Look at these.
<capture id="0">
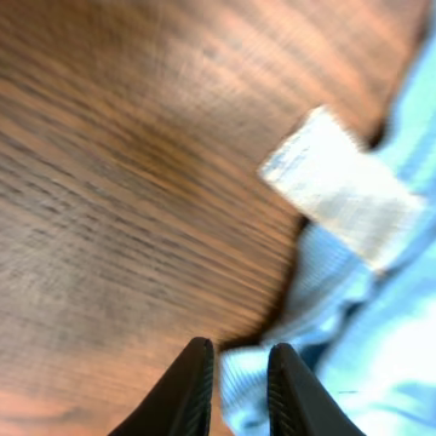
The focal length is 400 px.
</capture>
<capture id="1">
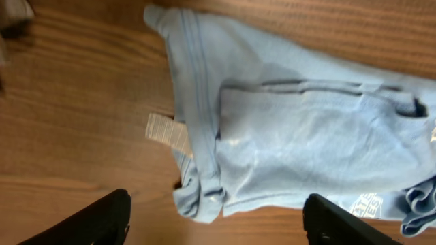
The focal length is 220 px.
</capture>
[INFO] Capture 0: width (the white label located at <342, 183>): 1.1 inches.
